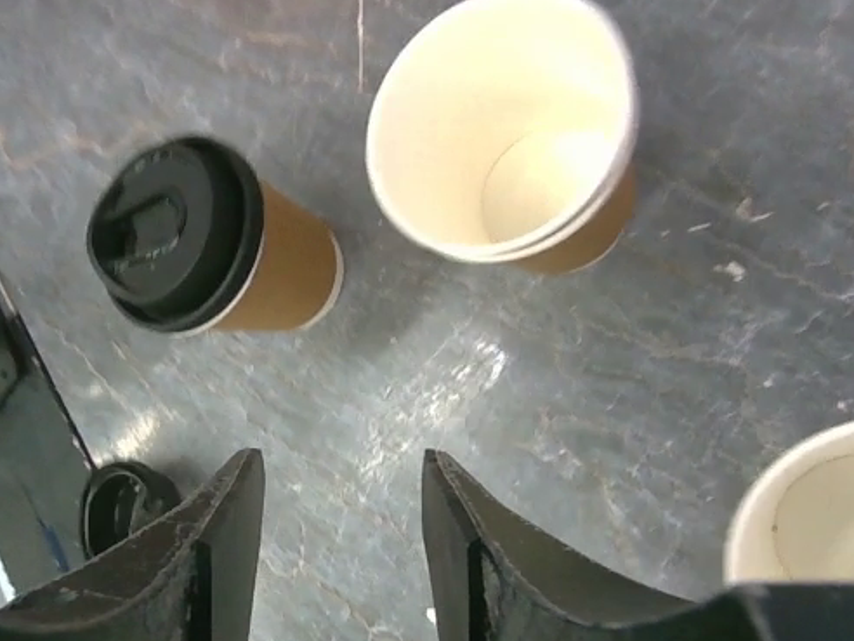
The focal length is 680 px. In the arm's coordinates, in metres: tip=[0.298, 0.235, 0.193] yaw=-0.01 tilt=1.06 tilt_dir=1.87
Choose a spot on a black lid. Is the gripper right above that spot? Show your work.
Black lid: pixel (174, 228)
Going straight down, the gripper lands at: (537, 460)
Offset right in the image ≈ -0.122 m
Offset up in the image ≈ 0.097 m
Image right, in the arm's axes = (cos(yaw), sin(yaw)) = (cos(-0.01), sin(-0.01)) = (1.000, -0.010)
Image up, in the arm's axes = (-sin(yaw), cos(yaw)) = (0.010, 1.000)
Move = offset right * image right + offset up * image up = -0.122 * (1.000, -0.010) + 0.097 * (0.010, 1.000) = (-0.121, 0.098) m
Goal = tip + move = (0.298, 0.235) + (-0.121, 0.098) = (0.177, 0.333) m
Length of the move = sqrt((-0.121)^2 + 0.098^2) = 0.156 m
Lined up (within 0.02 m)? 0.156 >= 0.02, so no
